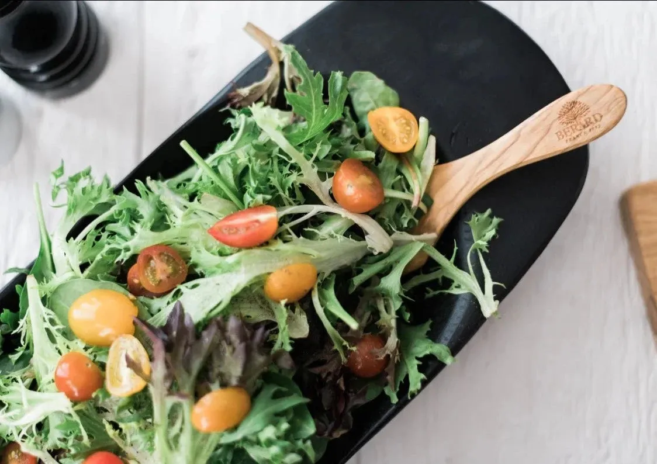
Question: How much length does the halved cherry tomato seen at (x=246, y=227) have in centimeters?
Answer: 3.1

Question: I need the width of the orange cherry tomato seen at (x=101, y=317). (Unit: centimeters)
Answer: 2.7

